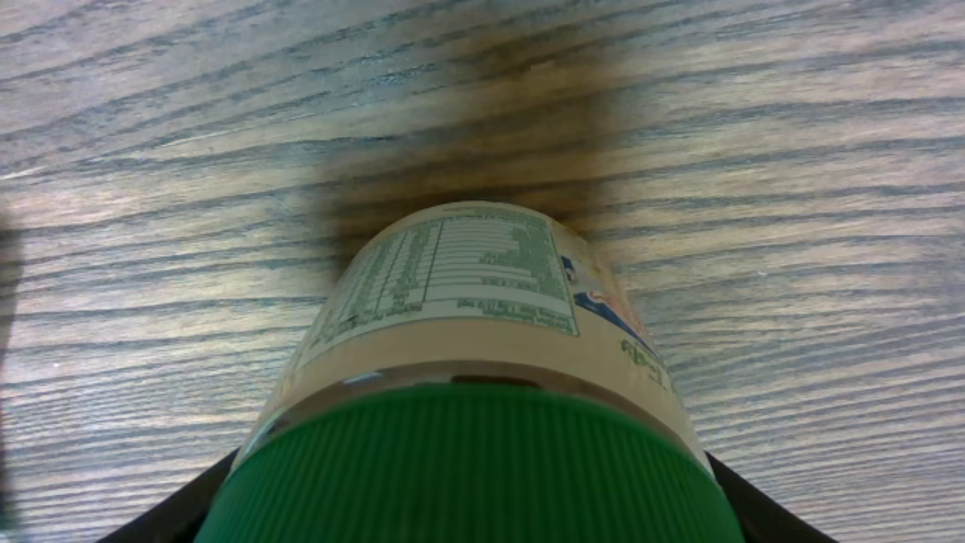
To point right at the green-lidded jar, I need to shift 0.0 centimeters to the left and 3.2 centimeters up.
